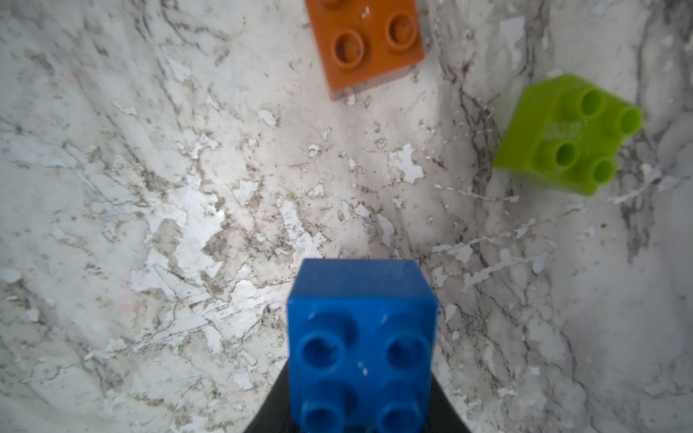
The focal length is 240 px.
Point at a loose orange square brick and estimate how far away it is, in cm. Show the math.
Location: (368, 41)
Endpoints: (318, 50), (418, 22)
Size in pixels = √((418 - 318)² + (50 - 22)²) = 104 px
True size ≈ 3.0 cm
Depth = focal length × true size / size in pixels = 240 × 3.0 / 104 = 6.9 cm
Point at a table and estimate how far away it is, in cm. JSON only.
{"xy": [187, 225], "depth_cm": 10.3}
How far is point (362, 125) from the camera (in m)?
0.098
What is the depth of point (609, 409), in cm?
14.7
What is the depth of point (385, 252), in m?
0.112
